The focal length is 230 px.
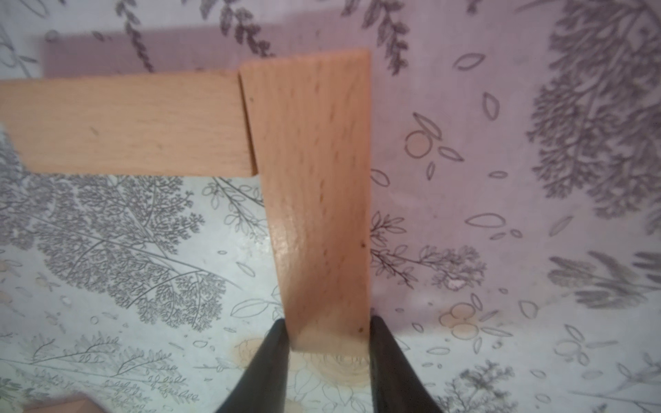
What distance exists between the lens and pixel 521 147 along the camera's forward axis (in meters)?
0.06

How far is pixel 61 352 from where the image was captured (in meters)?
0.14

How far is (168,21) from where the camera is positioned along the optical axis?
0.208ft

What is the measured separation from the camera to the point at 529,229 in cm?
7.2

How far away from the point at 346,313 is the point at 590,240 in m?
0.08

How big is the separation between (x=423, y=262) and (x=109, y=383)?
0.20 meters

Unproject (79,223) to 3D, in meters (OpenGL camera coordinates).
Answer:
(-0.106, -0.009, -0.099)

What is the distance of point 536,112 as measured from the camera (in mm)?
60

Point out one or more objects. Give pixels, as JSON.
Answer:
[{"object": "plain tan wooden bar", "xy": [314, 193]}]

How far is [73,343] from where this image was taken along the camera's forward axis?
13.7 centimetres

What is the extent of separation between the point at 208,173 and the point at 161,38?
0.125 feet

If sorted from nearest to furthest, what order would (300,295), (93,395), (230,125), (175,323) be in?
(230,125) < (300,295) < (175,323) < (93,395)

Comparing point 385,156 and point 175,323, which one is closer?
point 385,156

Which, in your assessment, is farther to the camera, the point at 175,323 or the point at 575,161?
the point at 175,323

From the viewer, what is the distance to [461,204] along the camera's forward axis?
0.07 metres

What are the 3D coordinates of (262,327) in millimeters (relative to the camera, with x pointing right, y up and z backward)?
(-30, -54, -108)

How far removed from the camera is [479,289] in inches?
3.25

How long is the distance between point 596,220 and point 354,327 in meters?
0.08
